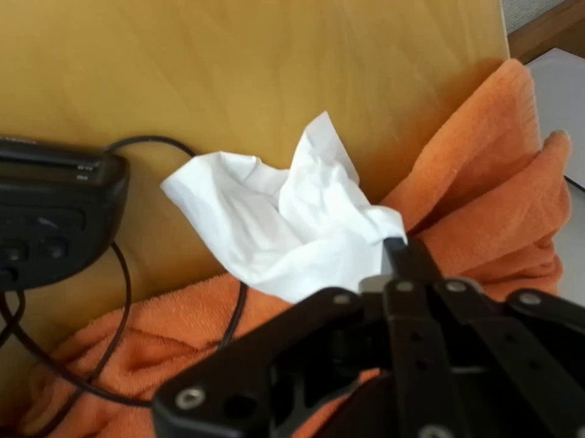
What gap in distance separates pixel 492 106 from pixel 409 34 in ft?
0.243

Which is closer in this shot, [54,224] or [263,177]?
[54,224]

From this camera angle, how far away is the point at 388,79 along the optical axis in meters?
0.265

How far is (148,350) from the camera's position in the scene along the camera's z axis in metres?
0.269

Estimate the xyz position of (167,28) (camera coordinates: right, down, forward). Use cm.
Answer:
(-5.8, -8.9, 21.4)

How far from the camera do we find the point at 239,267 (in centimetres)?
22.3

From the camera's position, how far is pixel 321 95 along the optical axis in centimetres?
25.7

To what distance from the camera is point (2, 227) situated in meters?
0.194

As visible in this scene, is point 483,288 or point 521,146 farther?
point 483,288

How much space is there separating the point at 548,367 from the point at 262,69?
0.653 ft

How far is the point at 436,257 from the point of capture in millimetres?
282

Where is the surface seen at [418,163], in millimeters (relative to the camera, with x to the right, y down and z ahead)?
(84, -37, 293)

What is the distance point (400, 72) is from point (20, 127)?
0.662 feet

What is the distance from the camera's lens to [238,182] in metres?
0.248

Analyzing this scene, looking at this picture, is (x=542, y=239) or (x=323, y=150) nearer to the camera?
(x=323, y=150)

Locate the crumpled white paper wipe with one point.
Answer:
(298, 237)

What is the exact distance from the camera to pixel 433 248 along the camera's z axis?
11.16 inches

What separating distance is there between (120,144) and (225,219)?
66mm
